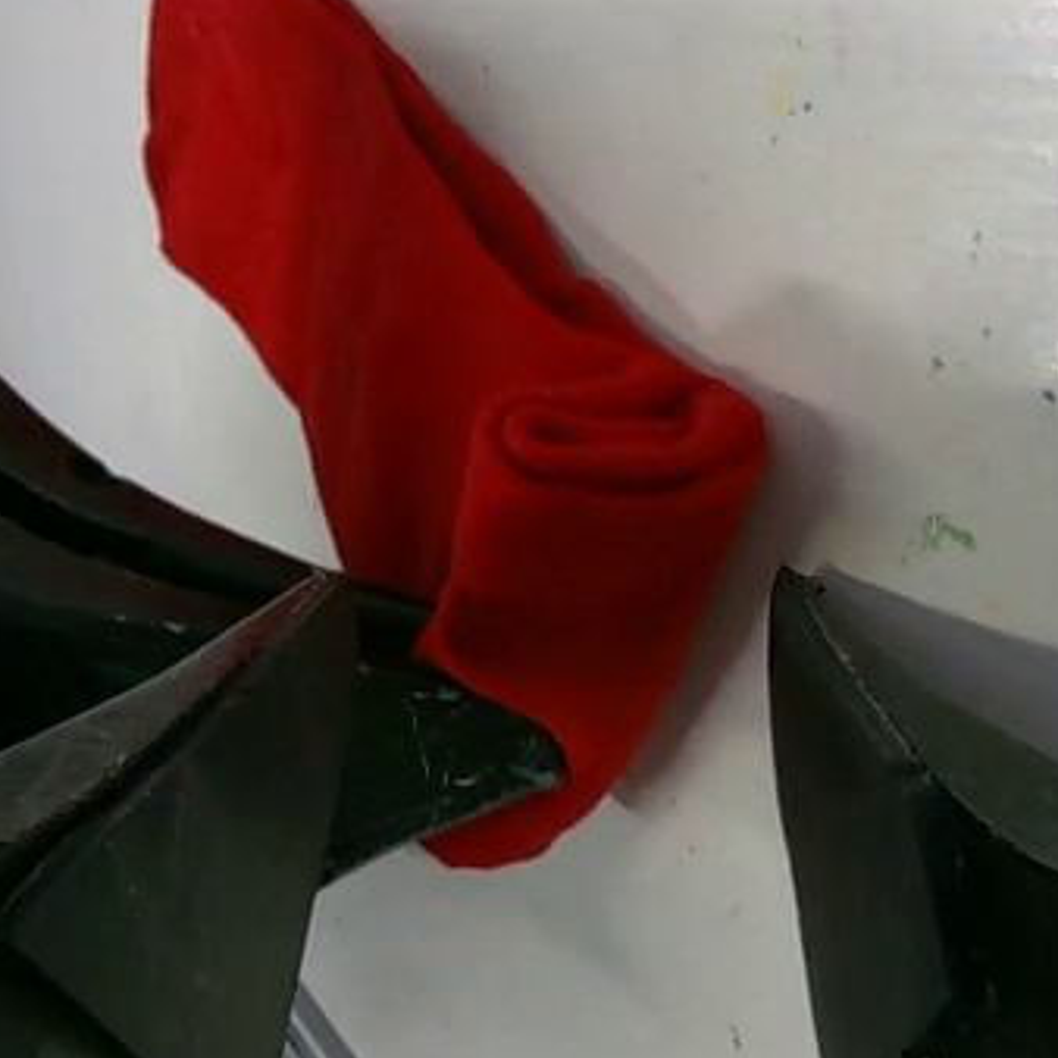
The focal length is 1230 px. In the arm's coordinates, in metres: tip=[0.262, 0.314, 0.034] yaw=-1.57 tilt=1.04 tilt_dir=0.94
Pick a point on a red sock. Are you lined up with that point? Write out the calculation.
Red sock: at (536, 474)
Going straight down, the gripper lands at: (611, 595)
Error right in the picture ~ -0.001 m
Error up in the picture ~ 0.017 m
Picture right, in the arm's axes = (cos(yaw), sin(yaw)) = (cos(-1.57), sin(-1.57)) = (0.001, -1.000)
Picture up, in the arm's axes = (-sin(yaw), cos(yaw)) = (1.000, 0.001)
Move = error right * picture right + error up * picture up = -0.001 * (0.001, -1.000) + 0.017 * (1.000, 0.001) = (0.017, 0.001) m
Target = tip + move = (0.262, 0.314) + (0.017, 0.001) = (0.279, 0.315) m
Length of the move = sqrt(0.017**2 + 0.001**2) = 0.017 m
Lined up (within 0.02 m)? 0.017 < 0.02, so yes
